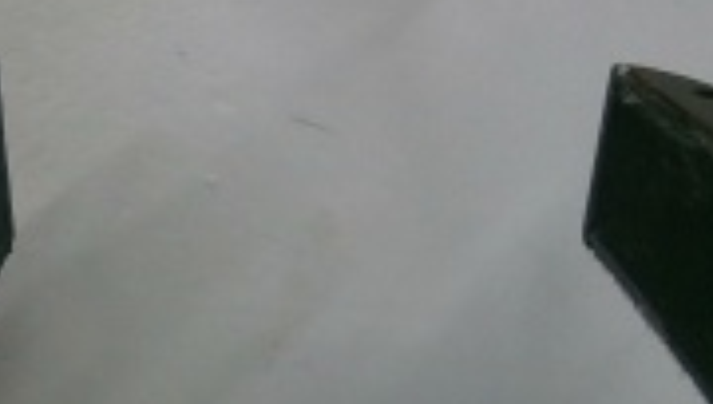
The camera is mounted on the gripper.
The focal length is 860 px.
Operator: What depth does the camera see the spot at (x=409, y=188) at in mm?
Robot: 139 mm
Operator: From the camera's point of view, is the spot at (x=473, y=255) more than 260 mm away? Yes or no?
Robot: no
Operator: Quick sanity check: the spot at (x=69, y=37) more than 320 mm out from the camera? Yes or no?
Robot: no
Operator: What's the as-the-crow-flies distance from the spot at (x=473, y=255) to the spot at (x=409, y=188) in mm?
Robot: 14 mm
